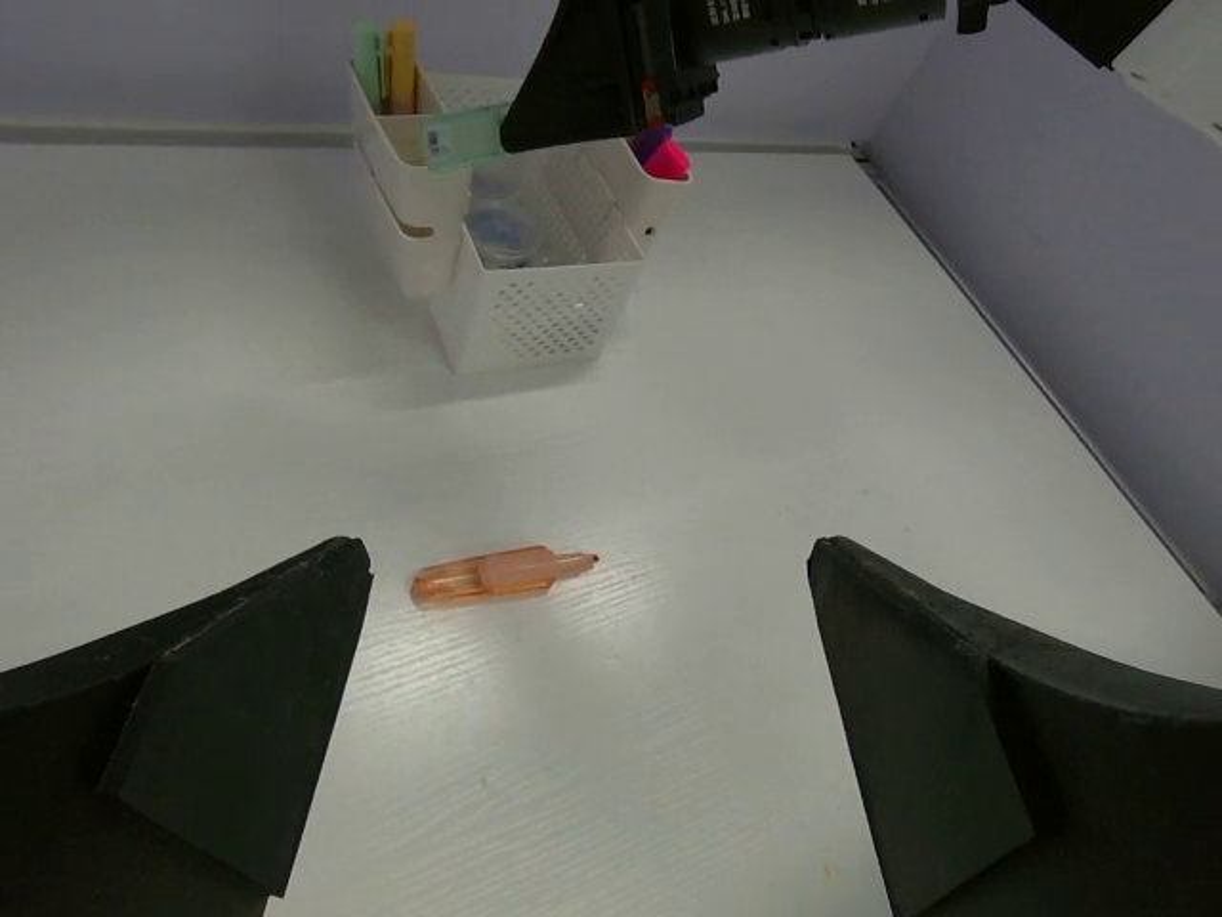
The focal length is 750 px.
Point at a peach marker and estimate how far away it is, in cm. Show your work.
Position in the image: (501, 574)
Endpoints: (412, 590), (598, 559)
Apparent size = √((598 - 412)² + (590 - 559)²) = 189 px
Real size ≈ 11.6 cm
Depth = focal length × real size / apparent size = 750 × 11.6 / 189 = 46.0 cm
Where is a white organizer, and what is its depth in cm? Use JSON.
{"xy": [545, 314], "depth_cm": 50.0}
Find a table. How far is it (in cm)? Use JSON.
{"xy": [231, 344], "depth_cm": 47.1}
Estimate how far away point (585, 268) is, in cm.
47.7
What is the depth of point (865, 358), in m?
0.697
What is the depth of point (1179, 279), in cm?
70.2
